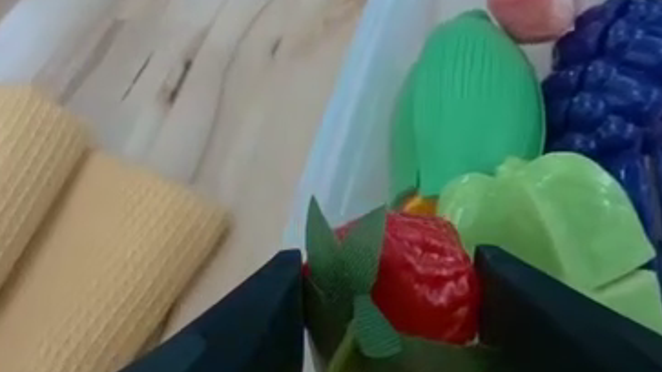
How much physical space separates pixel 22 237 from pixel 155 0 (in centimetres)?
15.1

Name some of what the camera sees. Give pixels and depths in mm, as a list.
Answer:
- small red strawberry (424, 278): 96 mm

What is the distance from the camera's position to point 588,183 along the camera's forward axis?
0.423 ft

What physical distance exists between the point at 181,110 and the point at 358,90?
0.342 ft

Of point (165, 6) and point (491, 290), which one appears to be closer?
point (491, 290)

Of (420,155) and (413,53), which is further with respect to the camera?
(413,53)

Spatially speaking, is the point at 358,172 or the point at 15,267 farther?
the point at 15,267

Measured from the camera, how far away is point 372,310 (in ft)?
0.312

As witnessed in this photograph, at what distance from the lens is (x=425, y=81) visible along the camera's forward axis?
17.3cm

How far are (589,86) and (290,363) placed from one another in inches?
5.26

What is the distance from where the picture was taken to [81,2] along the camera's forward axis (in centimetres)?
29.6

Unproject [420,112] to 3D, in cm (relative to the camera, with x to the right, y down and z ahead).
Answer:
(2.5, -2.1, 16.7)

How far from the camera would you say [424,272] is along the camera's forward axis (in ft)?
0.315

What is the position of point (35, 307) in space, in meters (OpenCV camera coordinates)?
(-0.089, 0.036, 0.178)

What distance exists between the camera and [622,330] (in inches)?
2.80

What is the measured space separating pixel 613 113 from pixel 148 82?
183 mm

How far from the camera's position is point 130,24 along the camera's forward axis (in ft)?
0.920

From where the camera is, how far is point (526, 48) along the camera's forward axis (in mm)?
198
